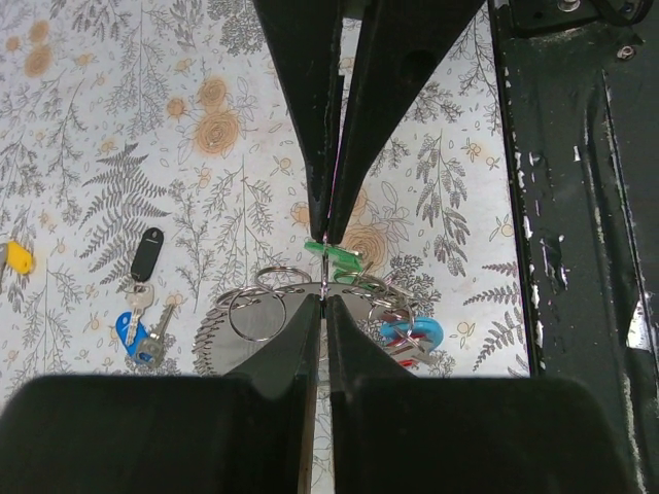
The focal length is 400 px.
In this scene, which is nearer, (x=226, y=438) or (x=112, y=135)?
(x=226, y=438)

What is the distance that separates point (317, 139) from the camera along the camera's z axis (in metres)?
0.11

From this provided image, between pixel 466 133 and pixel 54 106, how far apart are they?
0.42 m

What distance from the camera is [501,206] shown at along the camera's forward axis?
10.79 inches

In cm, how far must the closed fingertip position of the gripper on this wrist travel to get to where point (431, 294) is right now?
14.6

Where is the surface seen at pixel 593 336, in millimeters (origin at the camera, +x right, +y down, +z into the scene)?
(161, 52, 243)

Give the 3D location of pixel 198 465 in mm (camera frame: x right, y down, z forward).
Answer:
(-10, 16, 30)

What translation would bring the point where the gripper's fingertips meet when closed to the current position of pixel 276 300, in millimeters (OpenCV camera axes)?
(-18, 0, 5)

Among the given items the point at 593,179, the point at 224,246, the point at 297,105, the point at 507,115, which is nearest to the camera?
the point at 297,105

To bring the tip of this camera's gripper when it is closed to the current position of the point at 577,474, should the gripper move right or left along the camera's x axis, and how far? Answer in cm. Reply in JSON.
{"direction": "right", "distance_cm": 2.2}

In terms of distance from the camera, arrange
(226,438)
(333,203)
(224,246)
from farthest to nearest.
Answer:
(224,246)
(333,203)
(226,438)

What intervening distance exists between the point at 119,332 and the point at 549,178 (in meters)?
0.35

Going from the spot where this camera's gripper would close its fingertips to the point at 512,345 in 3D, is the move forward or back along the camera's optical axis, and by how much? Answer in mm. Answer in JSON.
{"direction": "forward", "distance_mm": 106}

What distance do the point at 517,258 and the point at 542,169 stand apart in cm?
6.5

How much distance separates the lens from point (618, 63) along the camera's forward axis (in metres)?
0.27

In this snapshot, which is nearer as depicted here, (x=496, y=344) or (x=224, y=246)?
(x=496, y=344)

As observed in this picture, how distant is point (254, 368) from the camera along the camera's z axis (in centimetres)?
8.1

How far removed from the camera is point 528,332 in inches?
10.00

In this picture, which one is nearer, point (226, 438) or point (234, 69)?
point (226, 438)

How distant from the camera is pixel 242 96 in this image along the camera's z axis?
1.159 feet

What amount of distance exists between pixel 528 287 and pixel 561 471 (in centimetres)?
25.5

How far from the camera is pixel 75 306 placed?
0.36 metres

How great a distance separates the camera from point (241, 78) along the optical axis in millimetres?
357

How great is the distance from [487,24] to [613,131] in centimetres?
12.4

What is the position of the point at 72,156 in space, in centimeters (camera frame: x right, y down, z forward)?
(-25.9, -9.5, 39.5)

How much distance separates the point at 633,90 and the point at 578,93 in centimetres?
3.2

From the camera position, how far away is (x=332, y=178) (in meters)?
0.13
